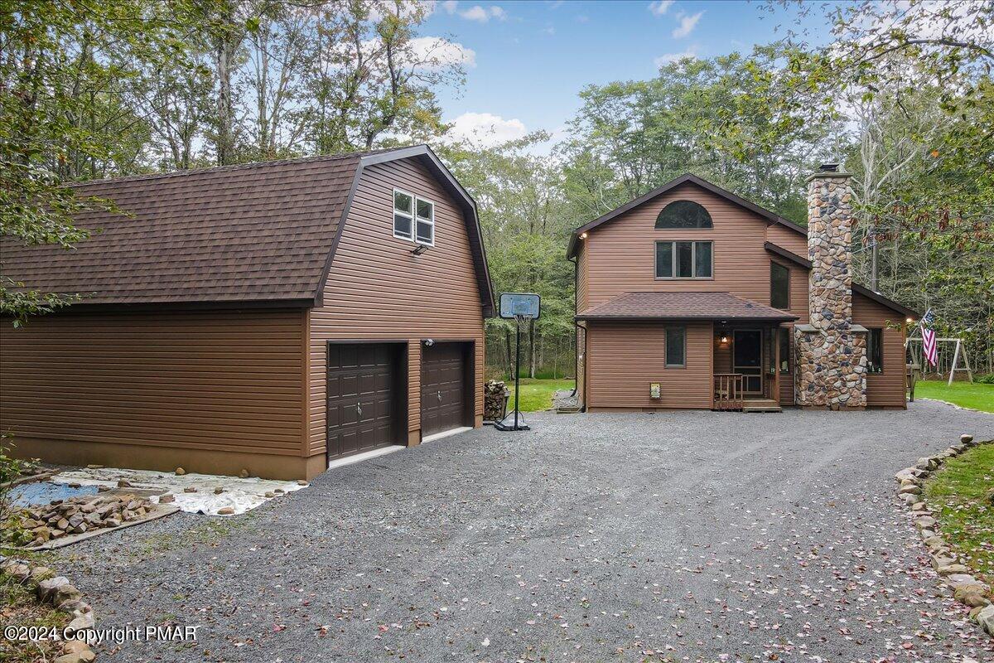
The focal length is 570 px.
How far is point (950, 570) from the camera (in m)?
5.05
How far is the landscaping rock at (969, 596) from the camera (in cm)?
452.9
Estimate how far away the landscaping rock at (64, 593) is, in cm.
435.9
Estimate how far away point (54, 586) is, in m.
4.40
